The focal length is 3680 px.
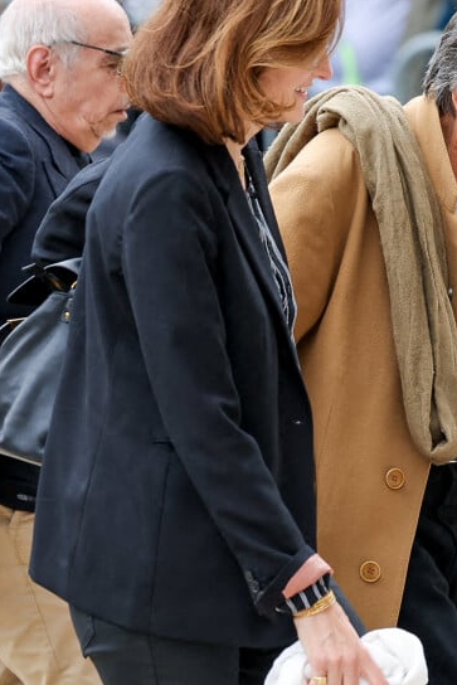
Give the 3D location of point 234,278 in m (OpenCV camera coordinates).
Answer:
(0.01, -0.09, 5.04)

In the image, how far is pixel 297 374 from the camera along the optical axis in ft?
17.4

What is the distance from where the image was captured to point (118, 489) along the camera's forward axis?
16.5 feet

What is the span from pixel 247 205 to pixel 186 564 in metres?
0.55

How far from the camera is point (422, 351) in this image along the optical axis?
19.6 feet

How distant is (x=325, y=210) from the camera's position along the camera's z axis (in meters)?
6.03

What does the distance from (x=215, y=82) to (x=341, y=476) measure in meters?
1.20

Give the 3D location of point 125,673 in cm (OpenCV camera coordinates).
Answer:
(-14, 46, 511)

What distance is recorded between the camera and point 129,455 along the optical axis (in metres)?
5.03

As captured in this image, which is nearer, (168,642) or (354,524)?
(168,642)

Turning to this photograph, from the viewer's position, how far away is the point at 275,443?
16.9 ft

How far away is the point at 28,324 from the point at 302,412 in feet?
2.92

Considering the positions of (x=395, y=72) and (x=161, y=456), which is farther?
(x=395, y=72)

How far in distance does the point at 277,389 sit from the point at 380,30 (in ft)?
34.2

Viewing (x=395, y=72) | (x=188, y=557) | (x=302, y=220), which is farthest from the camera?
(x=395, y=72)

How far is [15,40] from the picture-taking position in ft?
22.7

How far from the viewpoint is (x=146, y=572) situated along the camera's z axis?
4.99m

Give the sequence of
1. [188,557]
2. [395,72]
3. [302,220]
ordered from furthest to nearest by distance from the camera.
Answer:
[395,72] → [302,220] → [188,557]

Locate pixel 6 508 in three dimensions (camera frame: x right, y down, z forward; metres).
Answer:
(-0.40, 0.30, 6.70)

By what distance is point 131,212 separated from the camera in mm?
4934

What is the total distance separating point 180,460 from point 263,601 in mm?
222

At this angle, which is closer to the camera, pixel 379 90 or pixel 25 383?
pixel 25 383

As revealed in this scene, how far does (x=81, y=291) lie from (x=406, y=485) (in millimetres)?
1006
